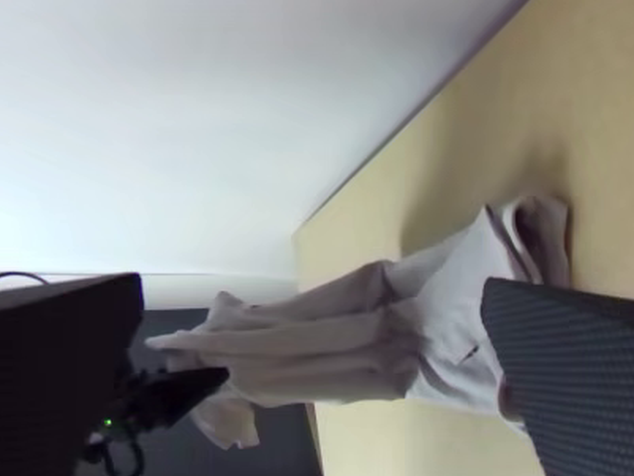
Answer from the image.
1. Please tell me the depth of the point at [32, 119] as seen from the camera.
Roughly 58.0 cm.
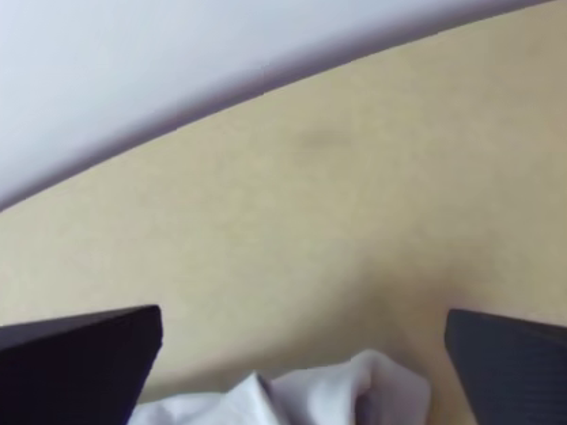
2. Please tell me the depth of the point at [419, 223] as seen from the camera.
Roughly 20.3 cm.
